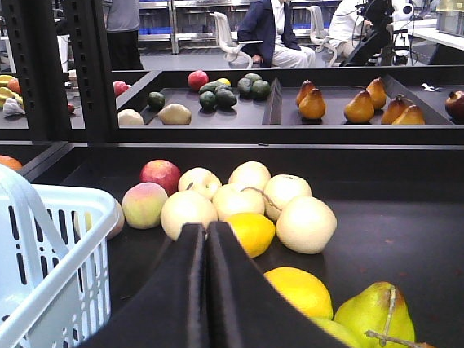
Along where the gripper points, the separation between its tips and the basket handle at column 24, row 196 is 16 cm.
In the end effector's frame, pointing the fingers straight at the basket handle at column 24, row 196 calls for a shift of 13 cm left and 7 cm down.
